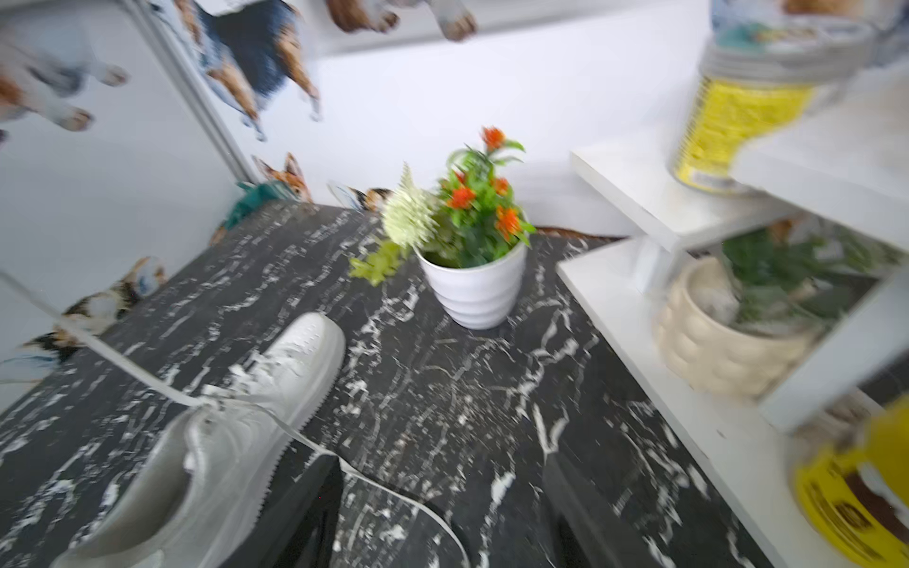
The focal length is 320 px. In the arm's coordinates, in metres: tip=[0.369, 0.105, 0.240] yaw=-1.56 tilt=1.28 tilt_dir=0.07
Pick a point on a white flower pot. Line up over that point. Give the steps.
White flower pot: pixel (727, 361)
Going straight down, the gripper lands: below the image
Offset right in the image ~ 0.207 m
Offset up in the image ~ 0.118 m
Image right, in the arm's axes = (cos(yaw), sin(yaw)) = (cos(-1.56), sin(-1.56)) = (0.011, -1.000)
Image up, in the arm's axes = (-sin(yaw), cos(yaw)) = (1.000, 0.011)
Move = offset right * image right + offset up * image up = 0.207 * (0.011, -1.000) + 0.118 * (1.000, 0.011) = (0.120, -0.206) m
Goal = tip + move = (0.369, 0.105) + (0.120, -0.206) = (0.489, -0.101) m
Length of the move = sqrt(0.120**2 + (-0.206)**2) = 0.238 m
Lined up before moving (within 0.02 m)? 0.238 >= 0.02, so no
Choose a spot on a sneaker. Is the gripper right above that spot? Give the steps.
Sneaker: pixel (184, 515)
Going straight down, the gripper lands: below the image
Offset right in the image ~ -0.231 m
Offset up in the image ~ 0.029 m
Image right, in the arm's axes = (cos(yaw), sin(yaw)) = (cos(-1.56), sin(-1.56)) = (0.011, -1.000)
Image up, in the arm's axes = (-sin(yaw), cos(yaw)) = (1.000, 0.011)
Move = offset right * image right + offset up * image up = -0.231 * (0.011, -1.000) + 0.029 * (1.000, 0.011) = (0.026, 0.231) m
Goal = tip + move = (0.369, 0.105) + (0.026, 0.231) = (0.395, 0.336) m
Length of the move = sqrt(0.026**2 + 0.231**2) = 0.232 m
Lined up (within 0.02 m)? 0.232 >= 0.02, so no
